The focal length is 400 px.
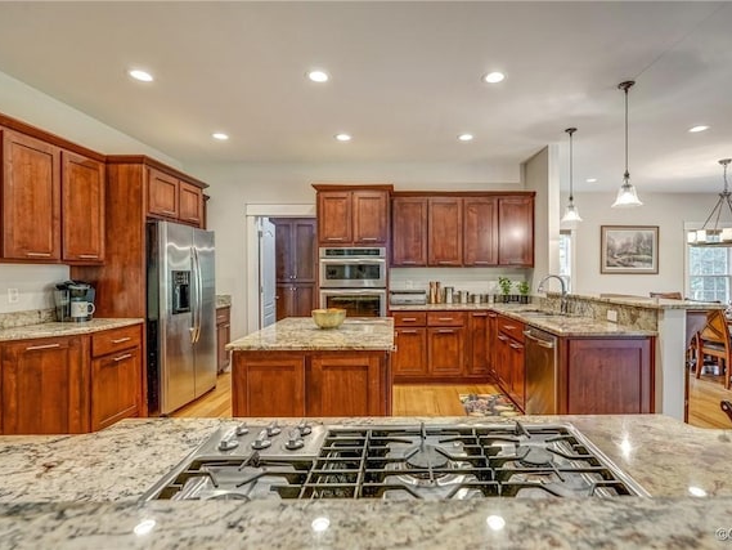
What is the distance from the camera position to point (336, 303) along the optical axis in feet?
15.2

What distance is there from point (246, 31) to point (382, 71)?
36.1 inches

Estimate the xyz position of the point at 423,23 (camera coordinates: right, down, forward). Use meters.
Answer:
(0.33, -1.42, 2.24)

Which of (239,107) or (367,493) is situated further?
(239,107)

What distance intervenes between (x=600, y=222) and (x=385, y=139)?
14.9 ft

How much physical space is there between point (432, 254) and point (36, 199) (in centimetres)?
372

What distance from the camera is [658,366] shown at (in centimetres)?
260

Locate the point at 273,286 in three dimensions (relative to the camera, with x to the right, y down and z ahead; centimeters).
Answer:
(-140, 18, 613)

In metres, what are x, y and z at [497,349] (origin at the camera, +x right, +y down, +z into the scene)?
(1.44, 0.81, 4.26)

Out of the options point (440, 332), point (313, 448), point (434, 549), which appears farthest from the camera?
point (440, 332)

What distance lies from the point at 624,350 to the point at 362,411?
1841 millimetres

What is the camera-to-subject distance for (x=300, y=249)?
23.0 ft

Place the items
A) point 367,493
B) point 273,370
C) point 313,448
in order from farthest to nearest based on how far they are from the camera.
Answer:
point 273,370, point 313,448, point 367,493

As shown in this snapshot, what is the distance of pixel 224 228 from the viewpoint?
5287mm

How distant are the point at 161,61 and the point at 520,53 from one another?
236 centimetres

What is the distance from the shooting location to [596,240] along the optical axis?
21.7 feet

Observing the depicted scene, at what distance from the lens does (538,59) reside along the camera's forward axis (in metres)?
2.56

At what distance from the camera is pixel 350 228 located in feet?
15.3

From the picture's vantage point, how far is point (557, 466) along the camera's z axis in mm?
758

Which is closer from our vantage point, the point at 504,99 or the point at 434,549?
the point at 434,549

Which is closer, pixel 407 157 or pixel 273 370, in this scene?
pixel 273 370

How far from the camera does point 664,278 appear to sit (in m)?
6.64

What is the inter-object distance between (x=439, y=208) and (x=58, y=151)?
366cm
